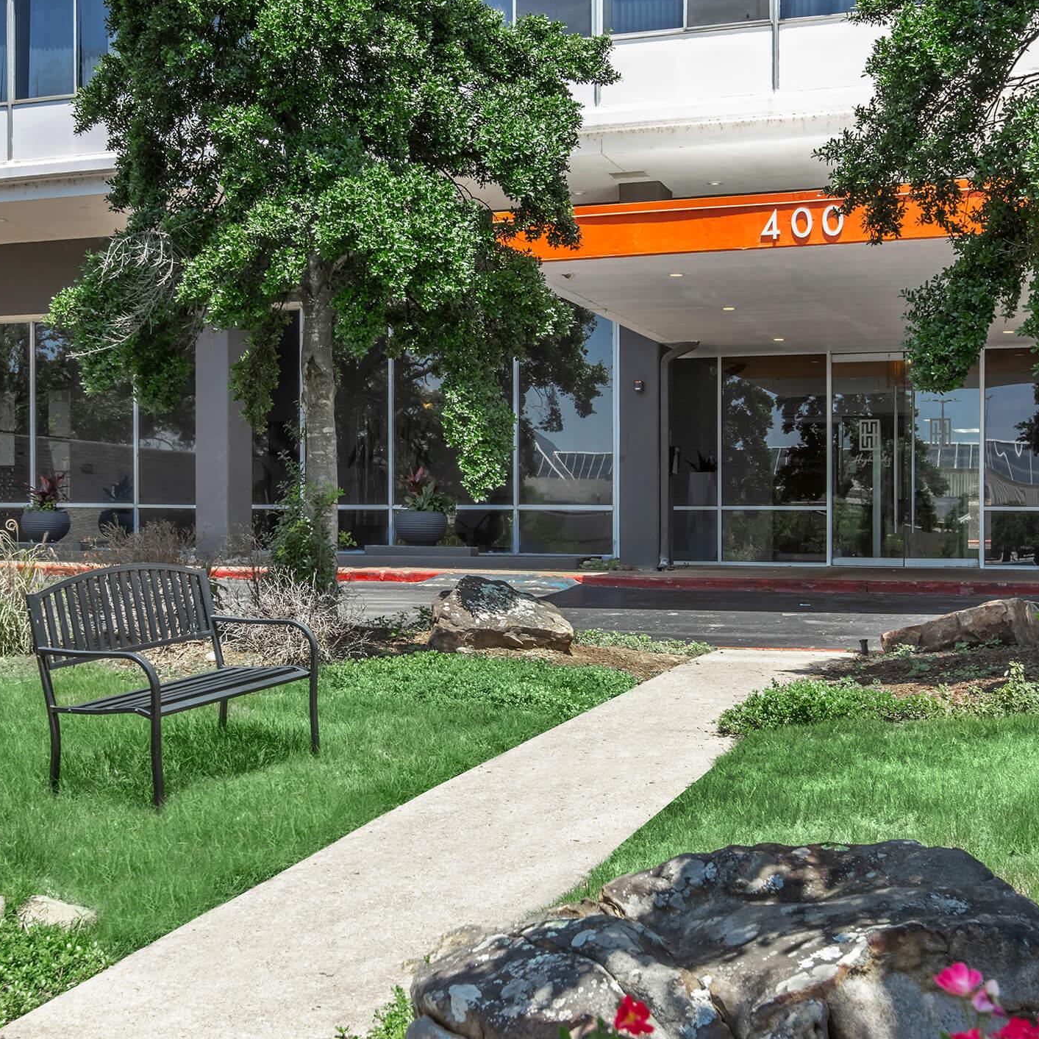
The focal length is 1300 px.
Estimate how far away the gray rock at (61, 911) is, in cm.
454.3
